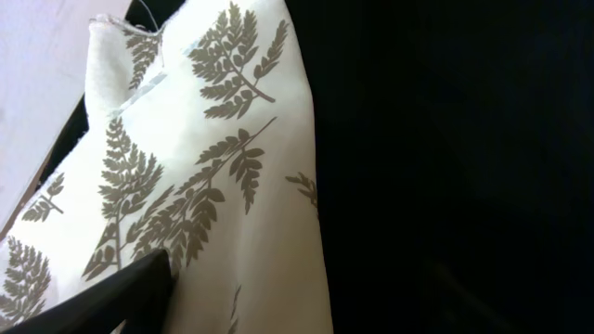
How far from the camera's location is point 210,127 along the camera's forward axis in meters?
0.138

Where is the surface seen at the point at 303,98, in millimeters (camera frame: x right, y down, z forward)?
(3, -25, 113)

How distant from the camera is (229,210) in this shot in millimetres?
98

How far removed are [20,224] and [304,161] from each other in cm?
18.4

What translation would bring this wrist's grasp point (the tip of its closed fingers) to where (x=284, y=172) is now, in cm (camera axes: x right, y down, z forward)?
(-0.3, -3.3, 0.2)

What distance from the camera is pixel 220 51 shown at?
14.9 cm

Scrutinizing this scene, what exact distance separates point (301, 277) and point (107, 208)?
123 mm

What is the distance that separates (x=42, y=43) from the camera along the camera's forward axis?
241 millimetres

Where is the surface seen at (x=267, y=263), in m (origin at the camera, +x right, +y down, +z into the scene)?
(-0.007, 0.028, 0.084)

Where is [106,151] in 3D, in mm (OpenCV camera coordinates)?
(-103, -8, 164)

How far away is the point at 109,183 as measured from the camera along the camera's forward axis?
0.528 feet

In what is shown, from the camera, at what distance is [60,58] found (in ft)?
0.833

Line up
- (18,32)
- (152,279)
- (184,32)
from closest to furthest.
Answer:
(152,279) → (184,32) → (18,32)

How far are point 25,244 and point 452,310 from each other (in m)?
0.220

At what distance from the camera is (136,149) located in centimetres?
15.9

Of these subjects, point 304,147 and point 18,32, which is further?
point 18,32

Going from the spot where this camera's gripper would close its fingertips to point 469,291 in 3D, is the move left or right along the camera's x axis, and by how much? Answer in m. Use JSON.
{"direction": "right", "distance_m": 0.041}

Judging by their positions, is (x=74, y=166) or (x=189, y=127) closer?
(x=189, y=127)

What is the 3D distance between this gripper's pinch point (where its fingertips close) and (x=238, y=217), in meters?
0.025

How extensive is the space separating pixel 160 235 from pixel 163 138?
0.058 metres

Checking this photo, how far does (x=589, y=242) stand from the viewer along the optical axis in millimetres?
76

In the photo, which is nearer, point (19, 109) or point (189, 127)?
point (189, 127)

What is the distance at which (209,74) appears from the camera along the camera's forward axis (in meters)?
0.149

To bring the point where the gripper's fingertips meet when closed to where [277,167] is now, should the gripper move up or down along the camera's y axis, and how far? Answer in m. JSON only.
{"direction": "up", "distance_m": 0.034}

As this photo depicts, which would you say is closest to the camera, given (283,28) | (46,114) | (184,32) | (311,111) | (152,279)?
(152,279)

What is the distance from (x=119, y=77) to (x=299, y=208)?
0.149m
